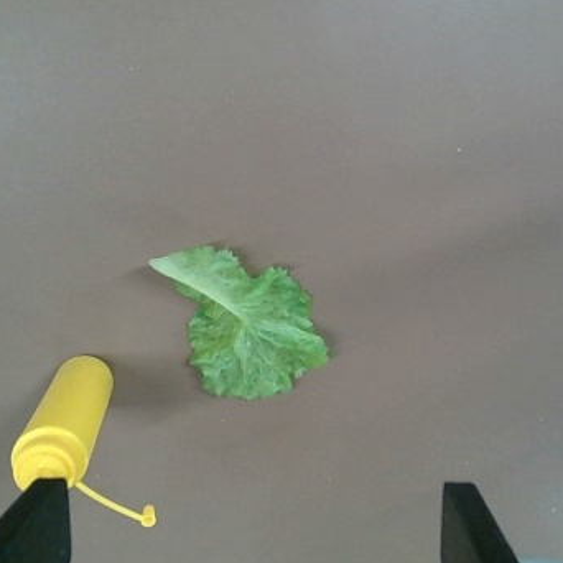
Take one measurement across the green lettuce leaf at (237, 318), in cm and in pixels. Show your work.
True size: about 10.6 cm
Opposite edges: (189, 338), (303, 291)
Size in the image = sqrt((303 - 189)^2 + (338 - 291)^2) = 123 px
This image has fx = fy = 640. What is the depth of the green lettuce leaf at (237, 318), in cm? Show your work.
Depth = focal length * true size / size in the image = 640 * 10.6 / 123 = 55.2 cm
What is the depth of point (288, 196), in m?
0.533
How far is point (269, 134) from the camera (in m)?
0.518
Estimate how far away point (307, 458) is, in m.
0.594
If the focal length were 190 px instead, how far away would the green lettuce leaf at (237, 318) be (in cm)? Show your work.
Depth = focal length * true size / size in the image = 190 * 10.6 / 123 = 16.4 cm
